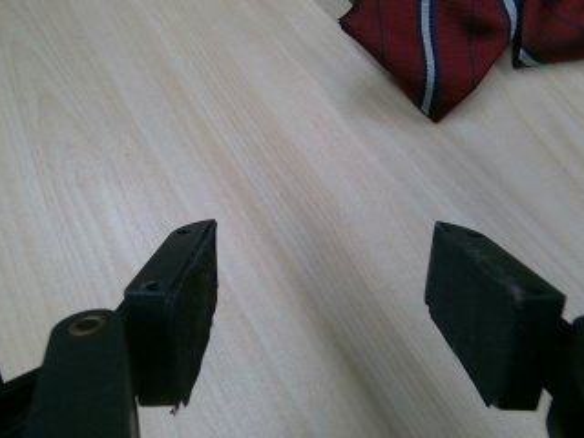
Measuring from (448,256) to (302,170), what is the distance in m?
0.097

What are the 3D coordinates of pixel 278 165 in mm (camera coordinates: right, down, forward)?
(-6, -25, 181)

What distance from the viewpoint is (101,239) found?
0.182 meters

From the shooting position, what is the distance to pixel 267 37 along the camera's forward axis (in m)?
0.200

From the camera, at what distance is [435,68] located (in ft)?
0.536

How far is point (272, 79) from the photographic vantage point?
19.4 centimetres

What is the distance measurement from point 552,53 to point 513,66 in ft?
0.048

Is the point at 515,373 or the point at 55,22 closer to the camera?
the point at 515,373

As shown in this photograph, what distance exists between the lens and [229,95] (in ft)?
0.637

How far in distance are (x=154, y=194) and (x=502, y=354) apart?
157 millimetres

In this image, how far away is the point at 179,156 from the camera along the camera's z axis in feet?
0.619

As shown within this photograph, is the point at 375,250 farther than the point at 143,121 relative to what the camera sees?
No

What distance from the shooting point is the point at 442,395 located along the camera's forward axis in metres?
0.149

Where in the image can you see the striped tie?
[464,46]

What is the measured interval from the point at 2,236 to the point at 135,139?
0.080 metres

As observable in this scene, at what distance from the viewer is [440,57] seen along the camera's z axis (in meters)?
0.163

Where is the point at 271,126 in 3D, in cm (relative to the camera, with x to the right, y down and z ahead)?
(-1.0, -4.3, 18.7)

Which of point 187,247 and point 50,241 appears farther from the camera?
point 50,241
